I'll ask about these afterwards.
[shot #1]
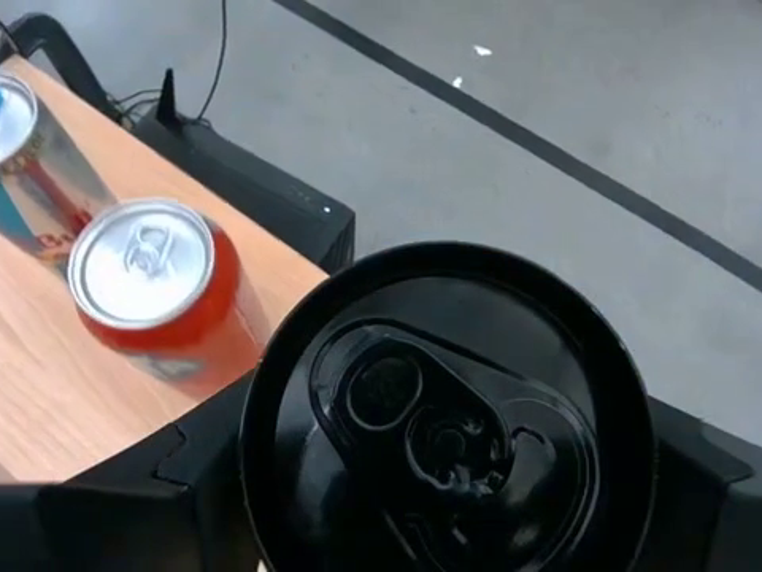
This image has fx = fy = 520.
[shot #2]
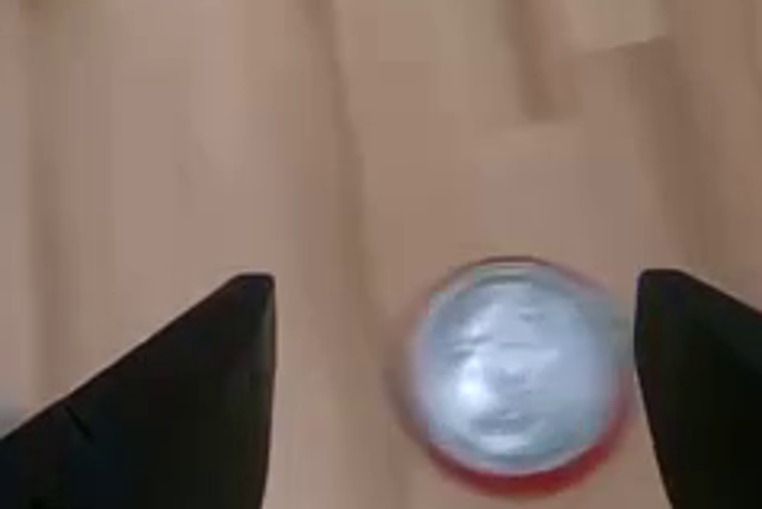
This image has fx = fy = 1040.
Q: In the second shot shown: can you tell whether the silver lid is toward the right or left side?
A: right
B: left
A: A
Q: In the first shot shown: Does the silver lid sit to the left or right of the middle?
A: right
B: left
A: B
